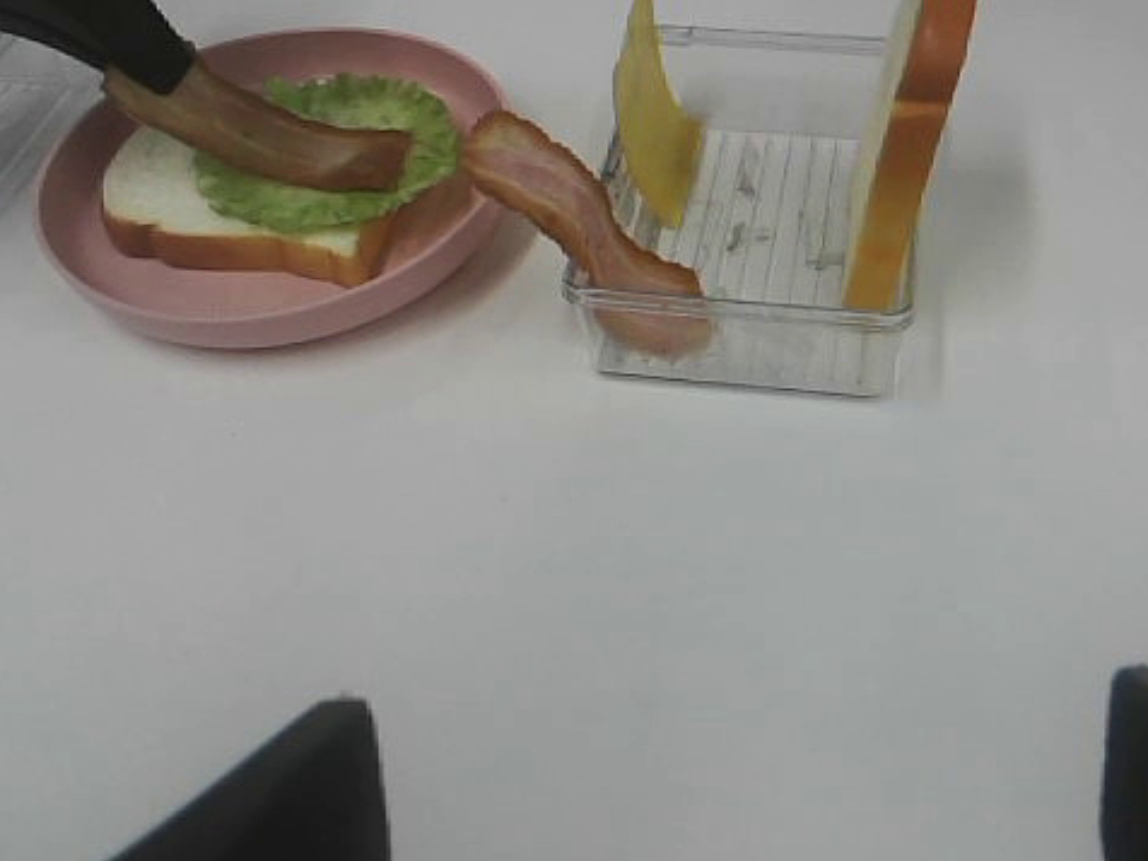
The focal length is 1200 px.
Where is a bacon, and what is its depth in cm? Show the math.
Pixel: (208, 112)
Edges: (239, 165), (262, 99)
Apparent size = √((262 - 239)² + (165 - 99)²) = 70 px
Real size ≈ 3.0 cm
Distance from the camera = focal length · real size / apparent size = 1200 · 3.0 / 70 = 51.4 cm
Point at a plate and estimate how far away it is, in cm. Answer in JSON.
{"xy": [213, 309], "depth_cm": 50.8}
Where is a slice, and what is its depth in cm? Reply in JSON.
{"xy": [932, 27], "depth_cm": 42.7}
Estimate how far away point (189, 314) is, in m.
0.51
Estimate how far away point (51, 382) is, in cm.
48.9
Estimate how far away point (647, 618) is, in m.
0.41
